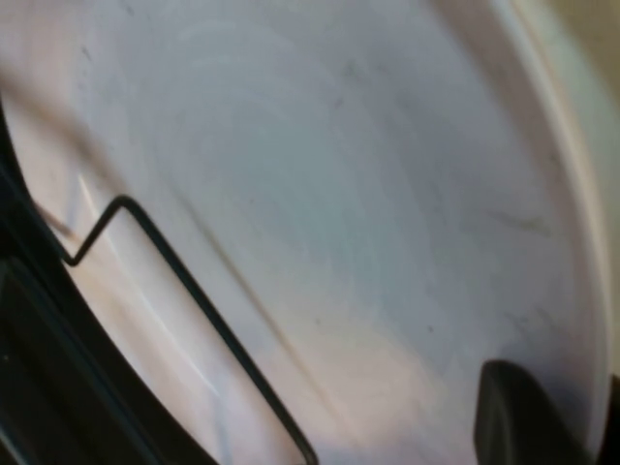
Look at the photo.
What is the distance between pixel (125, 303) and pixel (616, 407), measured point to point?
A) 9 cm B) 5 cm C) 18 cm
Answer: C) 18 cm
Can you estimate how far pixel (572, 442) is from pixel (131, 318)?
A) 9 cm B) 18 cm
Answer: B) 18 cm
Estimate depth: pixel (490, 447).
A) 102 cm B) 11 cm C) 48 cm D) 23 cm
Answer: B) 11 cm
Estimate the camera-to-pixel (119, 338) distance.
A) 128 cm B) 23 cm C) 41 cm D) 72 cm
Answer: B) 23 cm
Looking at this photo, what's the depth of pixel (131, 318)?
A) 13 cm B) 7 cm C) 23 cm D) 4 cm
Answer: C) 23 cm
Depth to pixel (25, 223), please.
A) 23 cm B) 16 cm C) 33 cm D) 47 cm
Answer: A) 23 cm
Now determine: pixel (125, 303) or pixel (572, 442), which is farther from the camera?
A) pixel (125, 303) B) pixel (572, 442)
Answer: A) pixel (125, 303)
